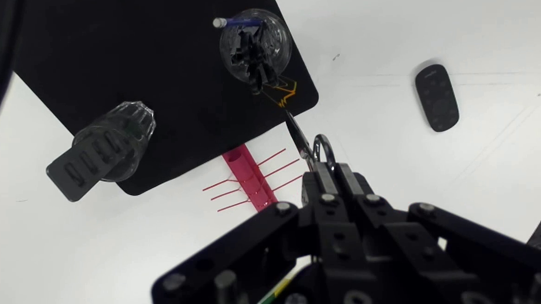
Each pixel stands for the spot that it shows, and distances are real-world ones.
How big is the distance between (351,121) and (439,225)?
0.43m

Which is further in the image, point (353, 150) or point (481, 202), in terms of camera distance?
point (481, 202)

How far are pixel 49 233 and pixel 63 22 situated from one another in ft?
1.28

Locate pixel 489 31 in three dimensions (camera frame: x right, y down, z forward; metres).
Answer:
(0.327, -0.180, 0.469)

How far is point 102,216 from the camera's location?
0.58 metres

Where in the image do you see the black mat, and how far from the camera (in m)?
(173,53), 0.455 m

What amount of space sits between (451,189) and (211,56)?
0.50 m

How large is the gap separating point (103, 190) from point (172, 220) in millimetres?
131

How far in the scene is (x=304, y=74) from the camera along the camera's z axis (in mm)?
483

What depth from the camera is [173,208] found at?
585 millimetres

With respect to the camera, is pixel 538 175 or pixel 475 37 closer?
pixel 475 37

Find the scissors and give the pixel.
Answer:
(298, 135)

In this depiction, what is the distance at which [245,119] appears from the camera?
0.51 m

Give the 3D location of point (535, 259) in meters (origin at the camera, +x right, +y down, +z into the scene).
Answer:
(0.078, 0.032, 0.094)

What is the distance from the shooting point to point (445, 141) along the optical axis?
55.5 cm

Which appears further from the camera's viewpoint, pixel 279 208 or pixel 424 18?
pixel 424 18

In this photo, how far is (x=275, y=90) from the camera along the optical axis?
49.0 centimetres

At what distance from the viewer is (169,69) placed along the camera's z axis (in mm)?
465

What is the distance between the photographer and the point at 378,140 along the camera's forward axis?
546mm
